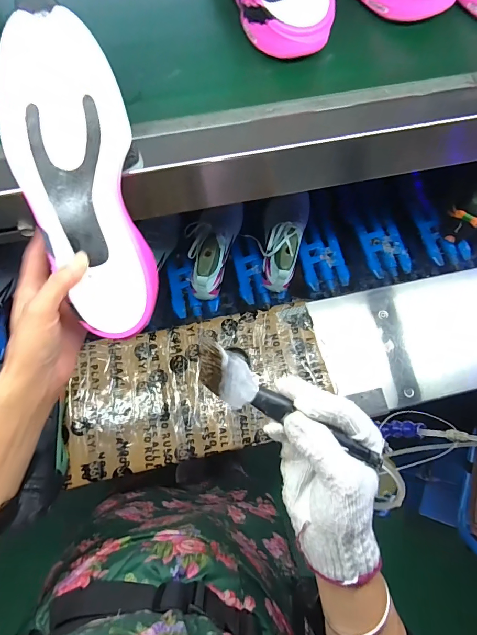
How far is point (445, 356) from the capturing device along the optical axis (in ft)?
5.106

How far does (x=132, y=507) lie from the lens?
0.601 meters

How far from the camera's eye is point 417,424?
532 mm

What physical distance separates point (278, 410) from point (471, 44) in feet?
1.586

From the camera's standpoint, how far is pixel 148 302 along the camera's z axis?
13.19 inches

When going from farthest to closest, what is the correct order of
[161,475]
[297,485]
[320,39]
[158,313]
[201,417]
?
[161,475] → [158,313] → [201,417] → [320,39] → [297,485]

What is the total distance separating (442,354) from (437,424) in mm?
1190

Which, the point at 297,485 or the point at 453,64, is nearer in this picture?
the point at 297,485

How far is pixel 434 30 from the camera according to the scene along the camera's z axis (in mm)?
432

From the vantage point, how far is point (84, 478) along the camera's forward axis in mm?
620

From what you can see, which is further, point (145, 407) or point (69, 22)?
point (145, 407)

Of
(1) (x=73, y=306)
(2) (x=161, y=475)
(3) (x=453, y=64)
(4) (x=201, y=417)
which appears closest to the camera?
(1) (x=73, y=306)

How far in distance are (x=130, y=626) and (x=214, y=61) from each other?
513mm

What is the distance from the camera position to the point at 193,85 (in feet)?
1.278

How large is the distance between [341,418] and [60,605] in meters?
0.336

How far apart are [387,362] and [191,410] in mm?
793

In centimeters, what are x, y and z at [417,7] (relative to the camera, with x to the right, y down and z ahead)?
(18.6, -32.2, 38.9)

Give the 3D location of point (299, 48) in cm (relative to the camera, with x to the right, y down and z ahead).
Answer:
(6.1, -26.5, 37.2)

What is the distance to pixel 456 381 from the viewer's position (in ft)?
4.746

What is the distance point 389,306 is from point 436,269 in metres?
0.318

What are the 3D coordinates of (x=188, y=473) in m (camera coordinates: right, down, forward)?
(-0.164, 0.515, 1.187)

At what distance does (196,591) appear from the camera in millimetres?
337
